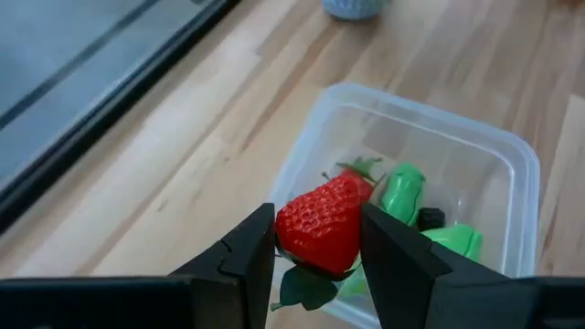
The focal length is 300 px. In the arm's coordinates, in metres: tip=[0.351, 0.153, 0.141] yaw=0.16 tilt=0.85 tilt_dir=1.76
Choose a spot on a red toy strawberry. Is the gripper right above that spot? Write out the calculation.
Red toy strawberry: pixel (322, 224)
Spot straight below the gripper: (322, 218)
Offset right in the picture ≈ -0.001 m
Offset up in the picture ≈ -0.006 m
Picture right, in the arm's axes = (cos(yaw), sin(yaw)) = (cos(0.16), sin(0.16)) = (0.987, 0.159)
Picture up, in the arm's axes = (-sin(yaw), cos(yaw)) = (-0.159, 0.987)
Move = offset right × picture right + offset up × picture up = -0.001 × (0.987, 0.159) + (-0.006) × (-0.159, 0.987) = (0.000, -0.006) m
Target = tip + move = (0.351, 0.153) + (0.000, -0.006) = (0.351, 0.147) m
Length of the move = √(0.000² + (-0.006)²) = 0.006 m
Lined up (within 0.02 m)? 0.006 < 0.02, so yes
